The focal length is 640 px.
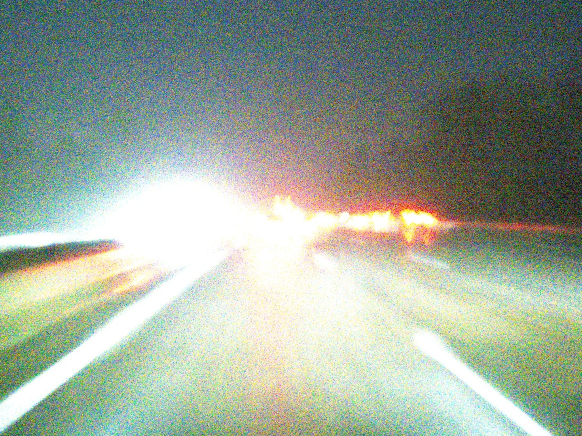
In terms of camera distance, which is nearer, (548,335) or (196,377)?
(196,377)

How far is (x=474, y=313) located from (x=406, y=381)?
15.7 ft

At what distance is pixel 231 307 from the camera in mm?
10754

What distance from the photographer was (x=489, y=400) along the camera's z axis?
18.8 ft

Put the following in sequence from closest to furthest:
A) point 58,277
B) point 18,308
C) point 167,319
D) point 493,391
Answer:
point 493,391 < point 18,308 < point 167,319 < point 58,277

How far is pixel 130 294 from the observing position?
1285cm

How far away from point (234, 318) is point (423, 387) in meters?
4.27

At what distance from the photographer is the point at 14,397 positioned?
5.29 metres

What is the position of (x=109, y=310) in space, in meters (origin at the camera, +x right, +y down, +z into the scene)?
(-3.01, 1.46, 10.51)

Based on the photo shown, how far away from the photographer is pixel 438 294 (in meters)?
12.6

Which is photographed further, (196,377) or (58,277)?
(58,277)

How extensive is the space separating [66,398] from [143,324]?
3.79 m

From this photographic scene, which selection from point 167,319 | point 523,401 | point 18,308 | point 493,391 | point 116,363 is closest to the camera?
point 523,401

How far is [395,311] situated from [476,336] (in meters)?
2.17

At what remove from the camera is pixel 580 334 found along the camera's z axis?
333 inches

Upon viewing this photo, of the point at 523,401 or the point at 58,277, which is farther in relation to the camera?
the point at 58,277

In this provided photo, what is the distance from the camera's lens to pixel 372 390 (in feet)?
18.7

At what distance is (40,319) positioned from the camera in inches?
348

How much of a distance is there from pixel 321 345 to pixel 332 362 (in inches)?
39.2

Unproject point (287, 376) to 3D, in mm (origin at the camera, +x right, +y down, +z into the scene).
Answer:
(-31, 1470, 6191)

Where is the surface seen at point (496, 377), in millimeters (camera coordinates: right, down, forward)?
(1958, 1455, 6124)

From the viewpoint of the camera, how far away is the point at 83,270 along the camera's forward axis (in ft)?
37.3

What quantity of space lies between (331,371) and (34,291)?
4.85m
